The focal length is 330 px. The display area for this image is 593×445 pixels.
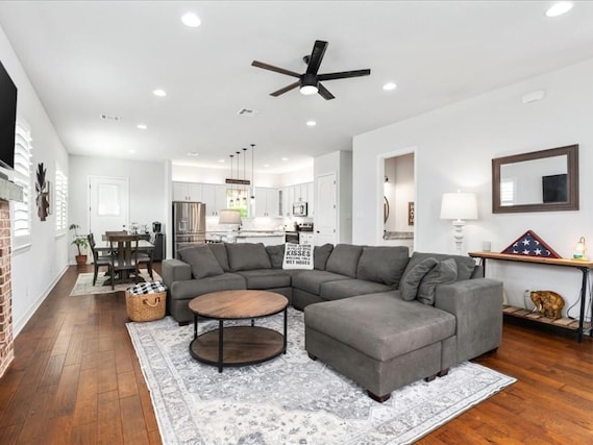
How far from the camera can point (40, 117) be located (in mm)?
4423

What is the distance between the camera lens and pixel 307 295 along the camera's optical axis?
158 inches

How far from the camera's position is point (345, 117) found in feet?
16.8

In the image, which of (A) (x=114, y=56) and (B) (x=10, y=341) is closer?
(B) (x=10, y=341)

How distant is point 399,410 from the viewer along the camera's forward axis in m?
1.98

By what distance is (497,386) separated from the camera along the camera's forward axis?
7.50 ft

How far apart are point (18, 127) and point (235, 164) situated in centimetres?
602

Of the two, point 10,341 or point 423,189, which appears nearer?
point 10,341

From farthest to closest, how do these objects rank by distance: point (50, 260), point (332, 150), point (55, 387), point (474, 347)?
point (332, 150)
point (50, 260)
point (474, 347)
point (55, 387)

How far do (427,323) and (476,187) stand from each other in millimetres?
2778

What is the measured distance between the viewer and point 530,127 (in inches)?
150

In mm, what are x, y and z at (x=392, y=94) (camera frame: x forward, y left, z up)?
(4213, -1215, 1627)

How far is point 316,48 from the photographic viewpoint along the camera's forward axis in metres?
2.72

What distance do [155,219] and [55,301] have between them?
4.81 metres

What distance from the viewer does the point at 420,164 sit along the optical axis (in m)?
5.04

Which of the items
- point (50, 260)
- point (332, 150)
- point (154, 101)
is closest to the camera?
point (154, 101)

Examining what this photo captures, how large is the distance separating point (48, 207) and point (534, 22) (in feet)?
20.0

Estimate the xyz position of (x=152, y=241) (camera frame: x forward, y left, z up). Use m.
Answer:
(8.63, 3.79, -0.49)

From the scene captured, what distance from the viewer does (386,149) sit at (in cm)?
563

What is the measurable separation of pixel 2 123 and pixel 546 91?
5046 millimetres

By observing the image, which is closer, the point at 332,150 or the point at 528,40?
the point at 528,40

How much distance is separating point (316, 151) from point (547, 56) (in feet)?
15.7

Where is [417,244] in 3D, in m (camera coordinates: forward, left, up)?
(5.08, -1.85, -0.33)
